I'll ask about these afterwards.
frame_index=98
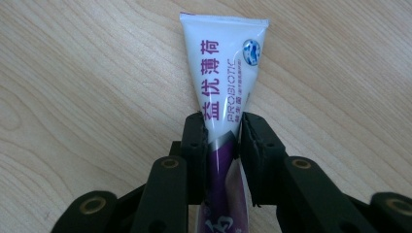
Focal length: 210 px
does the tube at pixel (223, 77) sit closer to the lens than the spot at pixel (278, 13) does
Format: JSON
{"value": true}

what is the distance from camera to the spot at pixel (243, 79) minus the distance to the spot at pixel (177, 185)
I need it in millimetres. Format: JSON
{"value_mm": 29}

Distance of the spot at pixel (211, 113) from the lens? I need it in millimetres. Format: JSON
{"value_mm": 86}

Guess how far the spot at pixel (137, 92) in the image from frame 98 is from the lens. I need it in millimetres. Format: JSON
{"value_mm": 117}

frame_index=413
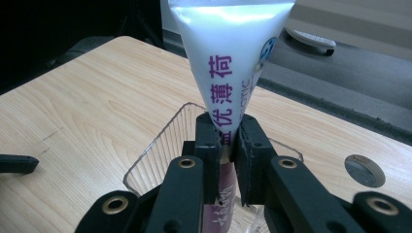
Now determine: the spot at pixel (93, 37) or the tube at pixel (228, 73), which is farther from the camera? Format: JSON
{"value": "spot at pixel (93, 37)"}

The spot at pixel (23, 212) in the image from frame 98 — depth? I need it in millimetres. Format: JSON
{"value_mm": 107}

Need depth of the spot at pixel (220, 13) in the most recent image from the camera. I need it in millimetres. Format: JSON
{"value_mm": 61}

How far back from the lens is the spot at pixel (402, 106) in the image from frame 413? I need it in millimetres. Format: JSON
{"value_mm": 1245}

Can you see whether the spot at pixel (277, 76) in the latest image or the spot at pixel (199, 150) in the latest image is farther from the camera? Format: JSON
{"value": "spot at pixel (277, 76) in the latest image"}

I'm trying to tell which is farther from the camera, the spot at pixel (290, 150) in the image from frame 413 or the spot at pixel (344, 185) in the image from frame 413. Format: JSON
{"value": "spot at pixel (344, 185) in the image from frame 413"}

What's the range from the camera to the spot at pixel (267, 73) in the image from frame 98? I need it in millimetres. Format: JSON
{"value_mm": 123}

